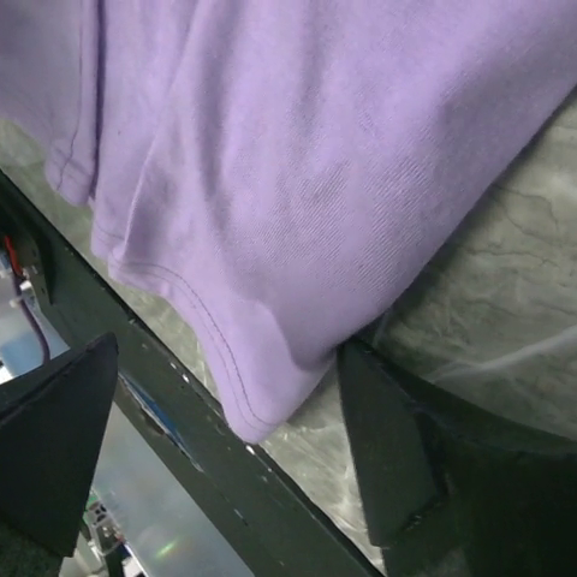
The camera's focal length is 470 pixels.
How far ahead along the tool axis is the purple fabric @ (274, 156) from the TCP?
about 2.6 centimetres
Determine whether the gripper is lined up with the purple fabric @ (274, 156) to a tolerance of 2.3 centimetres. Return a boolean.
false
